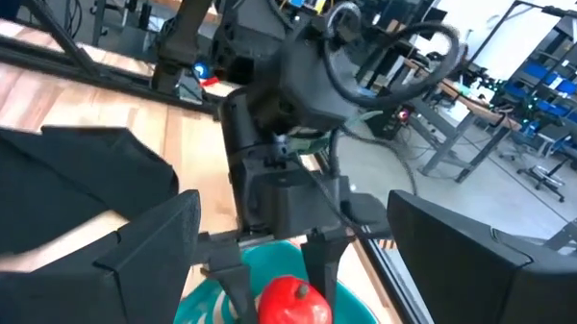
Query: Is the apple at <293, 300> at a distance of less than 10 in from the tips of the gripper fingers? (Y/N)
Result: Y
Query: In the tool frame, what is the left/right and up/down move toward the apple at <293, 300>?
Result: right 0.2 in, then down 5.2 in
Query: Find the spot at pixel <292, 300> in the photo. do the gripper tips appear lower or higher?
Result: higher
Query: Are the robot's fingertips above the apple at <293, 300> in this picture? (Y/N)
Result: Y
